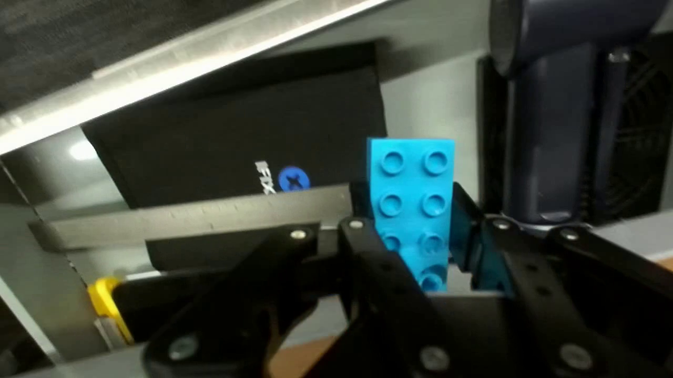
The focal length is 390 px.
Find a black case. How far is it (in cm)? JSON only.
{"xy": [236, 131], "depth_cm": 26.4}
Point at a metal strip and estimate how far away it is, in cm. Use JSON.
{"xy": [210, 214], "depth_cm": 27.4}
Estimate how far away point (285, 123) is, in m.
0.261
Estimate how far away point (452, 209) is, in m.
0.160
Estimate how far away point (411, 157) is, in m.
0.153
